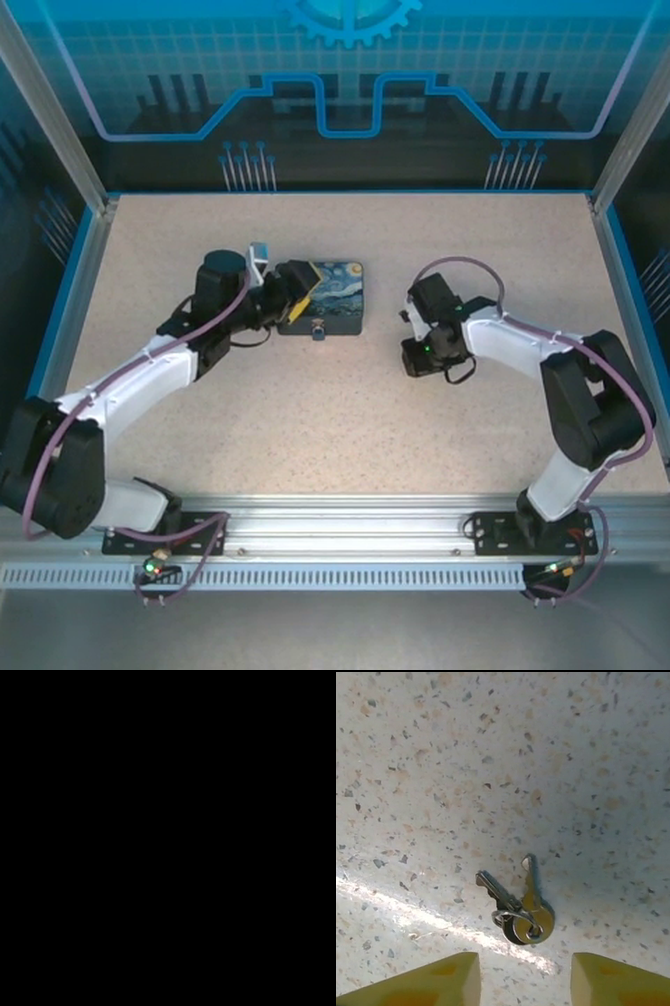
> What is the projected distance from the fingertips to the key near <530, 894> along the approach direction?
0.033 meters
> How far should the hand move laterally to line up with the key near <530, 894>?
right by 0.002 meters
